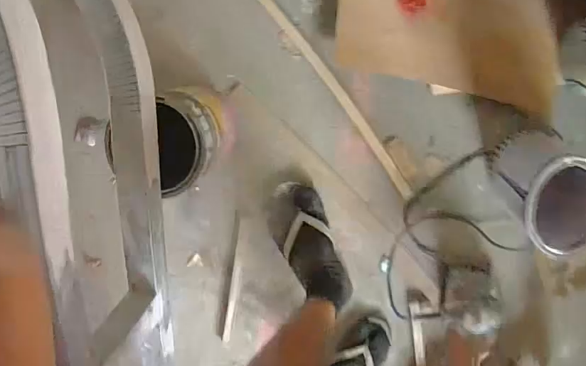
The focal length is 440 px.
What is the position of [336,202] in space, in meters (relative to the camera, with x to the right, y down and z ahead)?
(0.081, 0.035, 0.809)

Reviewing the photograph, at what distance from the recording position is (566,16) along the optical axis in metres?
0.665

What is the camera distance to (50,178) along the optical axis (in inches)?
13.75

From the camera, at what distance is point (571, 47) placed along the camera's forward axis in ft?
2.191

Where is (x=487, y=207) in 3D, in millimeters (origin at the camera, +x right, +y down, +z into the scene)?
(382, 34, 793)

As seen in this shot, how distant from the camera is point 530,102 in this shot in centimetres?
74.2

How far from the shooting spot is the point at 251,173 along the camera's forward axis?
82.9 centimetres

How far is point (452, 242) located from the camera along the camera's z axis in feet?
2.679

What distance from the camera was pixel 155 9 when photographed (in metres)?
0.787

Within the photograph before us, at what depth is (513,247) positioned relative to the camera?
2.613 ft

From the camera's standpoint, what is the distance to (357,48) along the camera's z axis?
724 mm

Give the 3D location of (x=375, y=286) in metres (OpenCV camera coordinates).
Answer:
(0.169, 0.200, 0.843)
